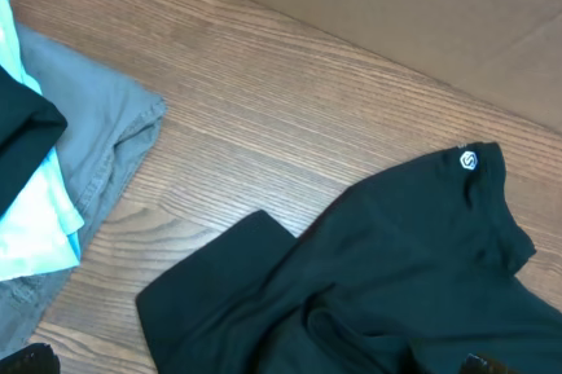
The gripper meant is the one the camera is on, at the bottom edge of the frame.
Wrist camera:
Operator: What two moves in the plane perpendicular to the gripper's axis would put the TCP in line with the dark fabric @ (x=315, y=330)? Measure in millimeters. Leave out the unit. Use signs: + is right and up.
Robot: (50, -192)
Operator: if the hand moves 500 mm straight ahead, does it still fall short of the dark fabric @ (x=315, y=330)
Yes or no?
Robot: no
